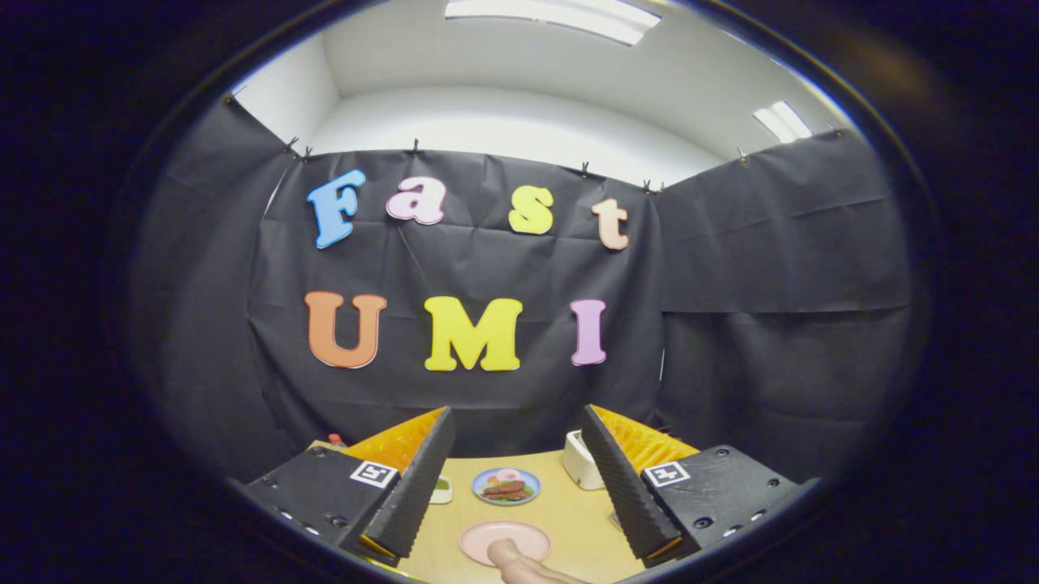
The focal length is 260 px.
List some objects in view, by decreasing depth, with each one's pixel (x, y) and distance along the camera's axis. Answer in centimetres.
- pink foam letter: [588, 312]; 102.9 cm
- yellow foam letter: [531, 213]; 98.0 cm
- yellow foam letter: [452, 325]; 87.2 cm
- pink foam letter: [420, 199]; 85.4 cm
- blue foam letter: [336, 196]; 75.5 cm
- white container: [576, 459]; 62.6 cm

